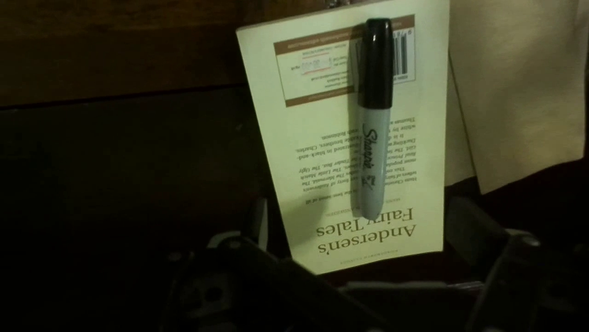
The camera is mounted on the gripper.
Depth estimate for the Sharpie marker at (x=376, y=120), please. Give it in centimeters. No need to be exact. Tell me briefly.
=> The Sharpie marker at (x=376, y=120) sits 21cm from the camera.
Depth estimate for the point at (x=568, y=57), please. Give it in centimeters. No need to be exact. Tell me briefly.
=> The point at (x=568, y=57) sits 25cm from the camera.
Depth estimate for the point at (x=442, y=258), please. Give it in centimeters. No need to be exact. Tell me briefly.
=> The point at (x=442, y=258) sits 32cm from the camera.
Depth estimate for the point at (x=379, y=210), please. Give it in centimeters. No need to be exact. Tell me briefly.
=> The point at (x=379, y=210) sits 24cm from the camera.
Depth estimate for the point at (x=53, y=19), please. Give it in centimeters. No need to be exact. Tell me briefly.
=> The point at (x=53, y=19) sits 20cm from the camera.
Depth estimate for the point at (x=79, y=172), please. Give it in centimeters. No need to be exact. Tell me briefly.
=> The point at (x=79, y=172) sits 24cm from the camera.
